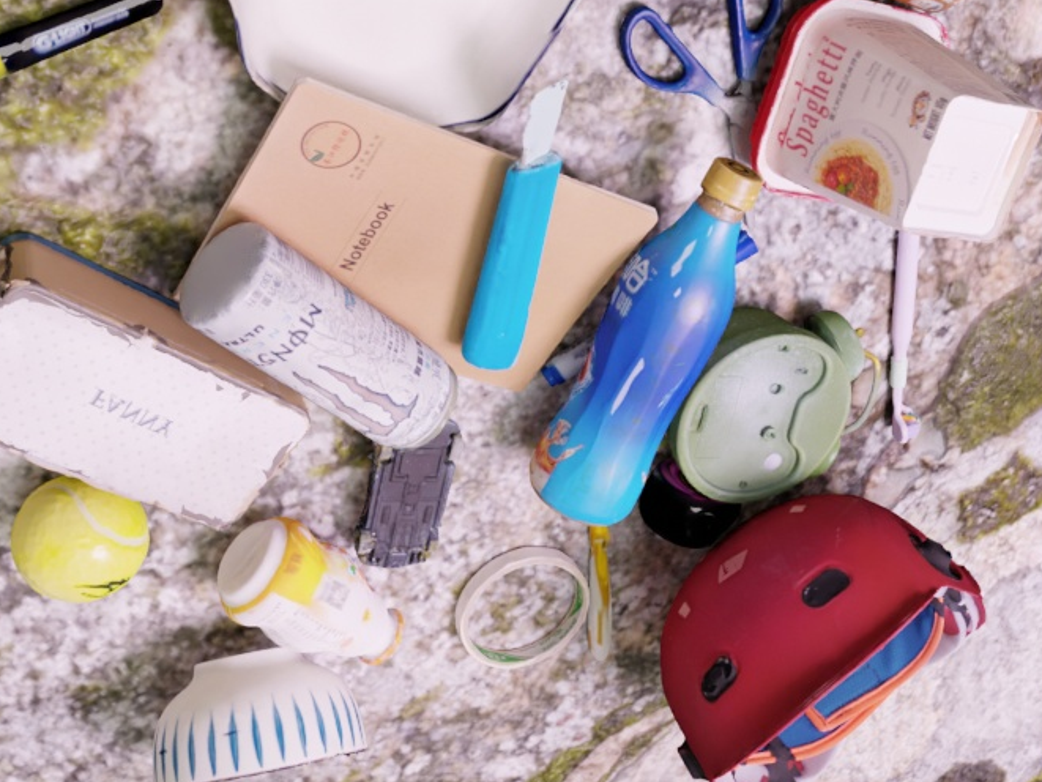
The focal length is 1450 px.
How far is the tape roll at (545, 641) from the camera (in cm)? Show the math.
Edges: (454, 607), (588, 606)
Actual span ≈ 8.4 cm
Span in the image = sqrt((588 - 454)^2 + (607 - 606)^2) = 134 px
Depth = focal length * actual span / span in the image = 1450 * 8.4 / 134 = 90.9 cm
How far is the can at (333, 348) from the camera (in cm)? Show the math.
Edges: (195, 255), (446, 422)
Actual span ≈ 15.2 cm
Span in the image = sqrt((446 - 195)^2 + (422 - 255)^2) = 301 px
Depth = focal length * actual span / span in the image = 1450 * 15.2 / 301 = 73.2 cm
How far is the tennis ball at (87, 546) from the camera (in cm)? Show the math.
Edges: (10, 539), (149, 539)
Actual span ≈ 7.1 cm
Span in the image = 149 - 10 = 139 px
Depth = focal length * actual span / span in the image = 1450 * 7.1 / 139 = 74.1 cm
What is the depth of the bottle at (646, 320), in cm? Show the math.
Edges: (741, 162), (565, 517)
Actual span ≈ 21.9 cm
Span in the image = sqrt((741 - 565)^2 + (517 - 162)^2) = 396 px
Depth = focal length * actual span / span in the image = 1450 * 21.9 / 396 = 80.2 cm
